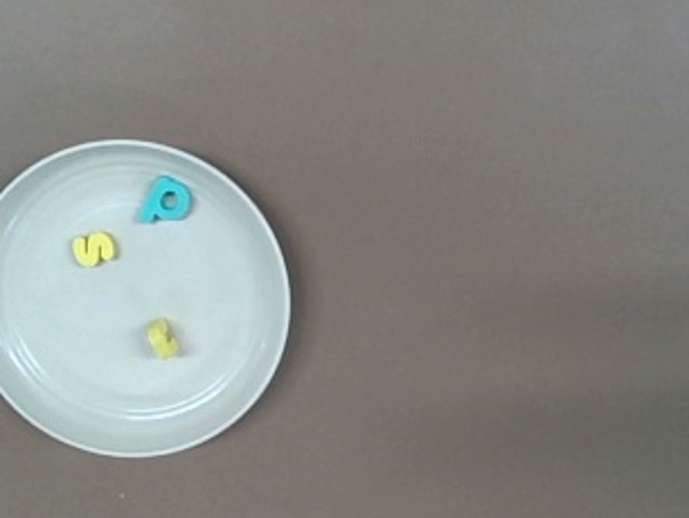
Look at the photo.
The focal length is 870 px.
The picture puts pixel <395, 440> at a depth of 57.2 centimetres.
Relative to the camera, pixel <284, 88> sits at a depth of 53.0 centimetres.
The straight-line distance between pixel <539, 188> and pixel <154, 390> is 27.5 centimetres.
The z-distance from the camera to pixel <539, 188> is 54.8 centimetres.
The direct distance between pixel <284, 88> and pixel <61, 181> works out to 14.6 centimetres.
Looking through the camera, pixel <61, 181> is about 52.3 centimetres away.
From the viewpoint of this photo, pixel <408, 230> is 54.9 centimetres away.
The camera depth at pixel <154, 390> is 55.4 centimetres.
